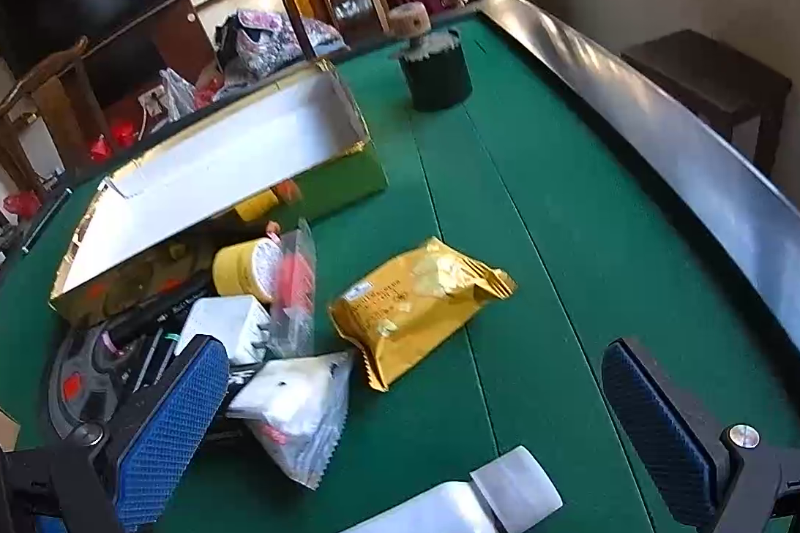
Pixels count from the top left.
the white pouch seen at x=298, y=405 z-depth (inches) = 7
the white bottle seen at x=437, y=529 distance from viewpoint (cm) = 12
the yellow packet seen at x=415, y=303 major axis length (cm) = 7
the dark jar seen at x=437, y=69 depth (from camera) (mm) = 373
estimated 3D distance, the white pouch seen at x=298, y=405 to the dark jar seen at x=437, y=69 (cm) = 29
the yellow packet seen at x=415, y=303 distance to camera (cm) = 20
